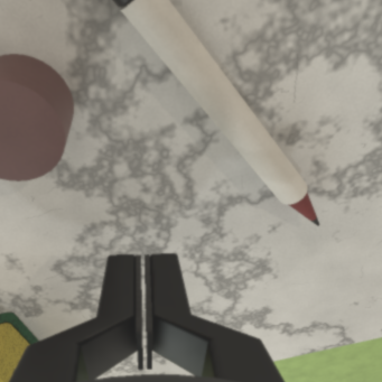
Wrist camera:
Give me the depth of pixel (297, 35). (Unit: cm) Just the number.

12.3

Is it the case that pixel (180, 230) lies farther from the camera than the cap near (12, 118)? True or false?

True.

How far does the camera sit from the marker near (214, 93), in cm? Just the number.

11.8

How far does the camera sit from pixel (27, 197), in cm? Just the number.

14.7

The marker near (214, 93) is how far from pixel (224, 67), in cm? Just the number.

1.3

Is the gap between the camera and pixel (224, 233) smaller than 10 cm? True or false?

False.

